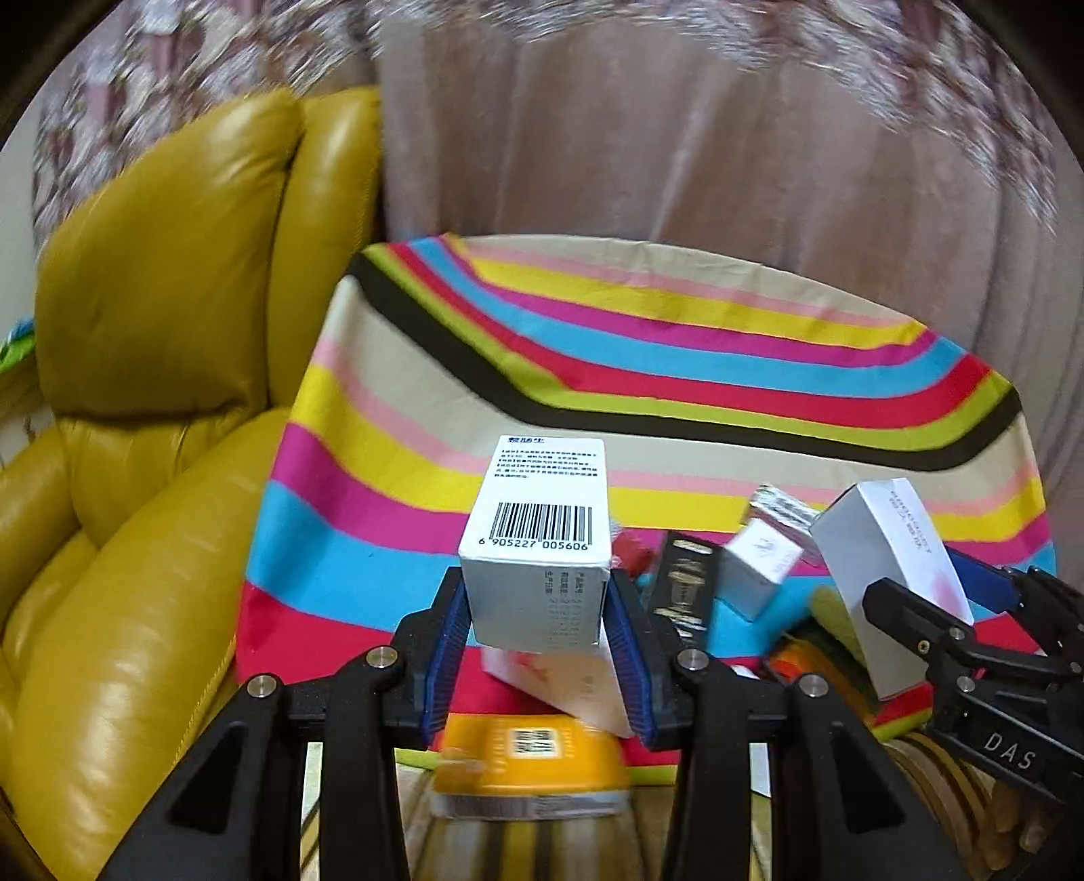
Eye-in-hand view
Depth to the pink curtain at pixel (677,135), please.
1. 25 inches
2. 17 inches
2
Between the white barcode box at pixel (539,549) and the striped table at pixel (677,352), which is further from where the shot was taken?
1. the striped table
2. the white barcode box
1
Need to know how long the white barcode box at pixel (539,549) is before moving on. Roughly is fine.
3 inches
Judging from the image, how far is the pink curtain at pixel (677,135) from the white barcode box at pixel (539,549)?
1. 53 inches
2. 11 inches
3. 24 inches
3
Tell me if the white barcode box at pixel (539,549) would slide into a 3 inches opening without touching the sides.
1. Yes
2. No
1
